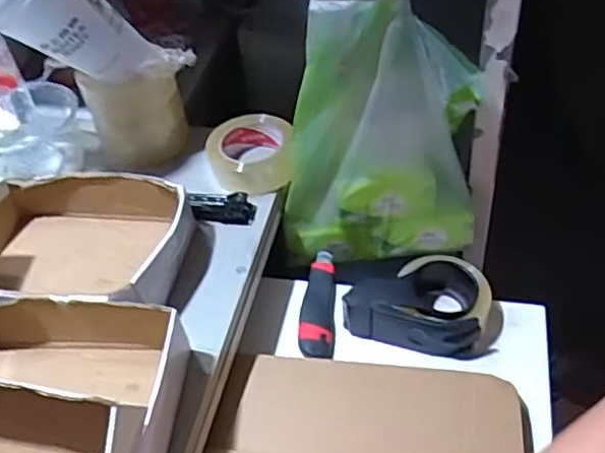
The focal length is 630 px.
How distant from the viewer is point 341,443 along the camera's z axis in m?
0.61

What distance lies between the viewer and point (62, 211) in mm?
784

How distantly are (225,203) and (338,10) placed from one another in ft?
0.84

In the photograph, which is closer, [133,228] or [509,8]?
[509,8]

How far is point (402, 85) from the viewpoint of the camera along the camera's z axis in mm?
726

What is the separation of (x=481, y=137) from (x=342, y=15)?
253mm

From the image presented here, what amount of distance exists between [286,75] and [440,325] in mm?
462

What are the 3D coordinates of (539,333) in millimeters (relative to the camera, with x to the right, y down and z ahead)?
(277, 126, 719)

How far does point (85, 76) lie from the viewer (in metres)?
0.77

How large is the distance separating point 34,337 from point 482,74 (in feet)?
1.85

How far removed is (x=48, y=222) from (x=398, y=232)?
0.44 meters

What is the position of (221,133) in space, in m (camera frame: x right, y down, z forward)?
(-0.105, -0.122, 0.837)

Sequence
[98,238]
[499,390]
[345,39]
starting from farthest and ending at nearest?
[98,238], [345,39], [499,390]

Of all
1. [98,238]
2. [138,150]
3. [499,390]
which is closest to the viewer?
[499,390]

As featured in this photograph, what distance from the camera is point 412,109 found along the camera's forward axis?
2.440 ft

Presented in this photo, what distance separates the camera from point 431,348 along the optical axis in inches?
27.95

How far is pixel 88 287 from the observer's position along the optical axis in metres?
0.72

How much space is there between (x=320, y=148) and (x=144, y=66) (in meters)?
0.23

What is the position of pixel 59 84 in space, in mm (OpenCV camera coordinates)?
(-316, -186, 859)

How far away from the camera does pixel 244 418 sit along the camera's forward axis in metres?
0.64

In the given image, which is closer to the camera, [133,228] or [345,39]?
[345,39]

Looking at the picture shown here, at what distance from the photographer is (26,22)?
68.7cm
